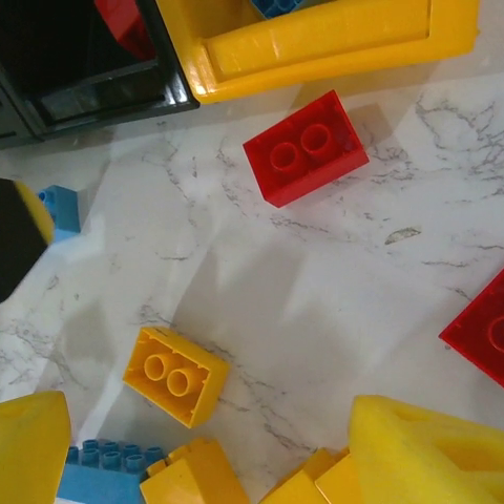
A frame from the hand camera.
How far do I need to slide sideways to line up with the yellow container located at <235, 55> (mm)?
For the yellow container located at <235, 55>: 11 mm to the right.
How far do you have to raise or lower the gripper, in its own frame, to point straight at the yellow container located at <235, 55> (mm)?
The gripper's vertical error to the yellow container located at <235, 55>, expressed in its own frame, is 77 mm up.
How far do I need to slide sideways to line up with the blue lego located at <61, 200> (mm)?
For the blue lego located at <61, 200>: 100 mm to the left.
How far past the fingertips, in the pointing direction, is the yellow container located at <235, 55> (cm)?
About 13.8 cm, forward only.
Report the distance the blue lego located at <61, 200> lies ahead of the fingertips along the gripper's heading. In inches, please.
7.7 in from the fingertips.
